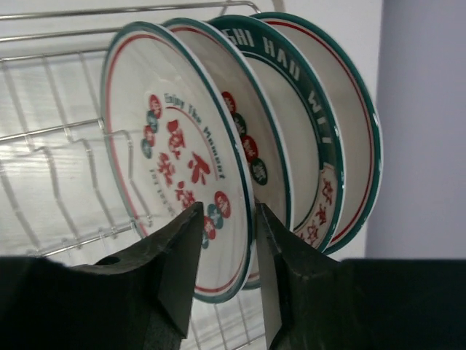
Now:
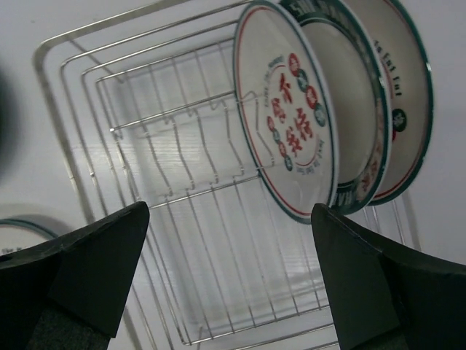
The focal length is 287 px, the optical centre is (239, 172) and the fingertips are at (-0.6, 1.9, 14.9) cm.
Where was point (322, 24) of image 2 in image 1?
[264, 64]
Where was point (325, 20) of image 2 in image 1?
[268, 61]
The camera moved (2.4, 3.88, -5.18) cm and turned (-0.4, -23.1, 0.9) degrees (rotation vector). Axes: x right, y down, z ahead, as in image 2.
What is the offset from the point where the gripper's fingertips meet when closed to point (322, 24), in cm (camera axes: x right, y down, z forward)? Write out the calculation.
In image 1: (264, 64)
Lens distortion: small
Without the rotation = (264, 64) rotated by (0.4, 23.1, -0.9) degrees = (390, 46)
Disparity in x = 390 - 322 = 68 px
Pixels from centre = 390 - 239 = 151 px
Depth = (focal length × move right - pixels from centre × move ahead) / disparity = (287 × 2.4 - 151 × (-5.18)) / 68 = (688.8 - (-782.18)) / 68 = 1470.98 / 68 = 21.6 cm
Right of the camera ≈ 6.4 cm
Down from the camera ≈ -11.3 cm
From the fingertips = (right, down, depth) - fingertips = (6.4, -11.3, 21.6) - (-0.6, 1.9, 14.9) = (7.0, -13.2, 6.7) cm
Between the fingers? no
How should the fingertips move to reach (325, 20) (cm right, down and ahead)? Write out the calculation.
In image 1: (268, 61)
Lens distortion: small
Without the rotation = (268, 61) rotated by (0.4, 23.1, -0.9) degrees = (395, 42)
Disparity in x = 395 - 325 = 70 px
Pixels from centre = 395 - 239 = 156 px
Depth = (focal length × move right - pixels from centre × move ahead) / disparity = (287 × 2.4 - 156 × (-5.18)) / 70 = (688.8 - (-808.08)) / 70 = 1496.88 / 70 = 21.4 cm
Right of the camera ≈ 6.5 cm
Down from the camera ≈ -11.5 cm
From the fingertips = (right, down, depth) - fingertips = (6.5, -11.5, 21.4) - (-0.6, 1.9, 14.9) = (7.1, -13.4, 6.5) cm
Between the fingers? no
